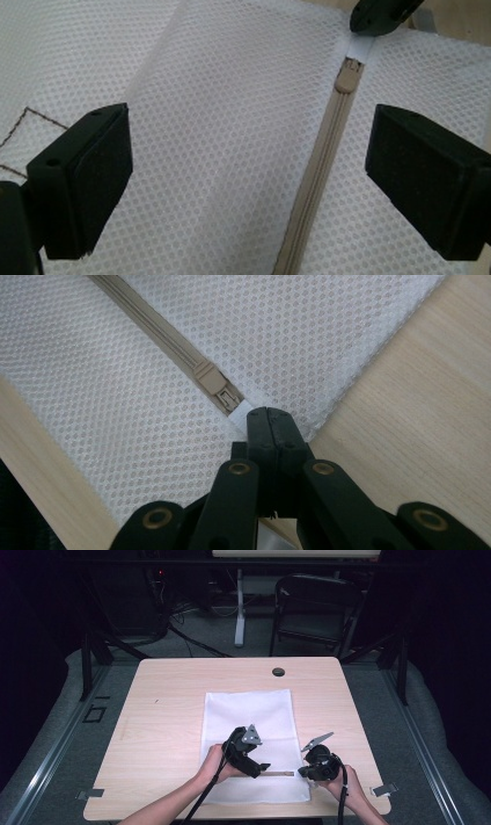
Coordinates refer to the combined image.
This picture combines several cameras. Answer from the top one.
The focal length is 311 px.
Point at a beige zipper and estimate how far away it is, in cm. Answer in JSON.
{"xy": [326, 143], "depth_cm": 16.7}
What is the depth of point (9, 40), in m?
0.194
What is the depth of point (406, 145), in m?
0.083
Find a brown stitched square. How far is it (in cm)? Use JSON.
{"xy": [18, 139], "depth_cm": 16.5}
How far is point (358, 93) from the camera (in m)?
0.179
